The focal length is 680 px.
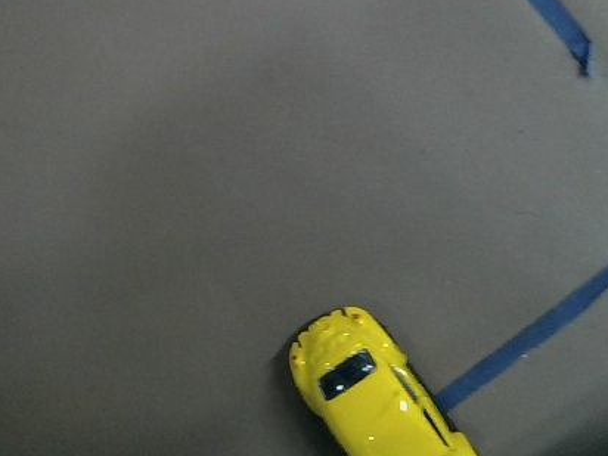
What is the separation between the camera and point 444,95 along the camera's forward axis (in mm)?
307

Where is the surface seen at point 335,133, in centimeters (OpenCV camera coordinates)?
(1.4, -4.3, 31.0)

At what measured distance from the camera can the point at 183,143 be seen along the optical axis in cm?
31.3

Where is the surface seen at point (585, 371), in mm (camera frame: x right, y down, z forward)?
(124, 64, 313)

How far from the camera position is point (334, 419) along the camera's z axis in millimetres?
282

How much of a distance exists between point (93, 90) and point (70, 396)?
146 mm

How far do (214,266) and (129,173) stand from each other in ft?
0.194

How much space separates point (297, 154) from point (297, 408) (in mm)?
118

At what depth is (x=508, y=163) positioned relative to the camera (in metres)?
0.308

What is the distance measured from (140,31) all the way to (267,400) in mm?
181

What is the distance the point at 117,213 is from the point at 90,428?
4.13 inches

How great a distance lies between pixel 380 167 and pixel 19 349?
0.630 ft

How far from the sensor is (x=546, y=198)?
1.011 feet

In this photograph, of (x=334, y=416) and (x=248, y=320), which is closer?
(x=334, y=416)

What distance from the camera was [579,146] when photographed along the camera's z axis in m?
0.306

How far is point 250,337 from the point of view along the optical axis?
31.8 centimetres

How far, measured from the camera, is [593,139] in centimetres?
30.6

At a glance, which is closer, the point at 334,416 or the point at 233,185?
the point at 334,416

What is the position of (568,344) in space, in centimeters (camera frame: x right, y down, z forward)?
(11.7, 5.2, 31.2)

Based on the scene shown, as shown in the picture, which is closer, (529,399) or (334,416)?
(334,416)

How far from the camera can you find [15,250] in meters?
0.319
